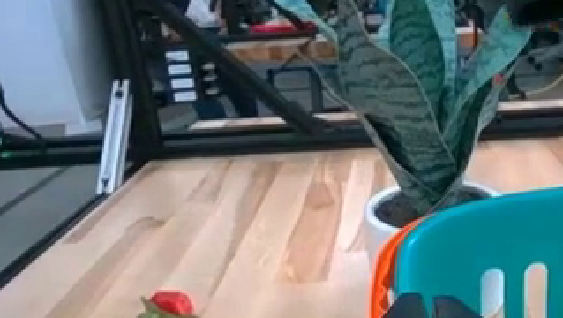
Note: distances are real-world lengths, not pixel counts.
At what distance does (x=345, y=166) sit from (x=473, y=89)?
34.8 centimetres

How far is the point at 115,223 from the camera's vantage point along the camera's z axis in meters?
0.614

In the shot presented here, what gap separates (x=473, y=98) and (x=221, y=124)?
1.737 feet

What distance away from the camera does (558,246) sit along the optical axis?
282 millimetres

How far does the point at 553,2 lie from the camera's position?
0.776 feet

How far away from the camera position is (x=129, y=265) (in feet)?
1.712

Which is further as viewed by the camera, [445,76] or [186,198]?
[186,198]

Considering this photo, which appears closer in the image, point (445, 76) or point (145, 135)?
point (445, 76)

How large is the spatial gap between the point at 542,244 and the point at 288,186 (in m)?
0.389

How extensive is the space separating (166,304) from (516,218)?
24.8cm

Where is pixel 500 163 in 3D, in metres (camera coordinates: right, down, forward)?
(0.236, 0.003, 0.596)

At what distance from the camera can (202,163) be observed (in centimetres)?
75.7

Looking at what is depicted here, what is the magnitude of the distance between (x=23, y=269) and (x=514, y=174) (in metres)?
0.468

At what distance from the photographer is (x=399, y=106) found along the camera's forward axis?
14.22 inches

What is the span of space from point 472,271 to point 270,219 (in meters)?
0.311

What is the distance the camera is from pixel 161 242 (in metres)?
0.560

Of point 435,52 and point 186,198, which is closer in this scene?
point 435,52

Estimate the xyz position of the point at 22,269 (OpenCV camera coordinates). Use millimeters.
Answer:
(-221, 98, 538)

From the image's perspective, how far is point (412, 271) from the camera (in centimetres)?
26.7

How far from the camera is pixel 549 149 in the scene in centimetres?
61.8

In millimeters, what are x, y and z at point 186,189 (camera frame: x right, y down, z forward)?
(-104, 37, 682)
